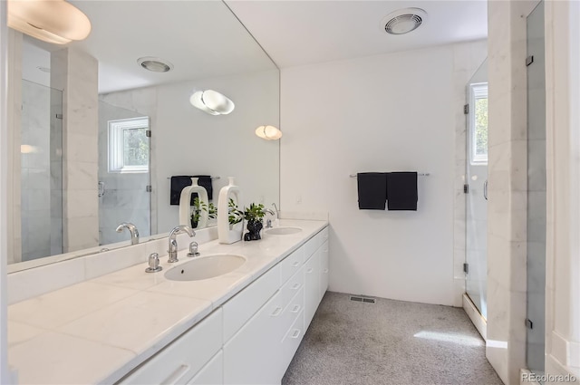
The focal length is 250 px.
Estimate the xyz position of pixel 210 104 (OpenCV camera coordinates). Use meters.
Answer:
(-0.61, -0.67, 1.93)

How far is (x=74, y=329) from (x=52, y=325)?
0.28 ft

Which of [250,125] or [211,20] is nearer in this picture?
[211,20]

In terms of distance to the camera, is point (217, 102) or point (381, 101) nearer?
point (217, 102)

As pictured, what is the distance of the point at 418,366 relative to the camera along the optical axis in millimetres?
1627

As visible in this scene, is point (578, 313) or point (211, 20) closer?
point (578, 313)

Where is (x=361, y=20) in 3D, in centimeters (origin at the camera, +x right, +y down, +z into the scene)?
(58, -140, 204)

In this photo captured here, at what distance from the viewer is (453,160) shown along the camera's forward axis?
238 centimetres

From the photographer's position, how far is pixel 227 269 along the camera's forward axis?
4.57 feet

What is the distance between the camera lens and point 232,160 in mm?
2221

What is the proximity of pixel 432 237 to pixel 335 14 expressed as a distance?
2154 millimetres

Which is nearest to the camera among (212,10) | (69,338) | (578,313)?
(69,338)

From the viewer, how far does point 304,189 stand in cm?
282

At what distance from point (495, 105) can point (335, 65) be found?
1.63 metres

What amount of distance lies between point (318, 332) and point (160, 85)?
6.76 ft

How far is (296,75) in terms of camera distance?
2.85 meters

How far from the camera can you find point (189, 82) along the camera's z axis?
172cm

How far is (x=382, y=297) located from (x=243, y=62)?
268 cm

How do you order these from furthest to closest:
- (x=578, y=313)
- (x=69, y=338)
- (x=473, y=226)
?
(x=473, y=226)
(x=578, y=313)
(x=69, y=338)

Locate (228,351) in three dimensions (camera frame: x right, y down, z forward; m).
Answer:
(-0.22, 0.56, 0.89)

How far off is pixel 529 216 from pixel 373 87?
1.79m

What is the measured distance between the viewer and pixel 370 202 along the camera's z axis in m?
2.48

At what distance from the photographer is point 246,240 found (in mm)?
1776
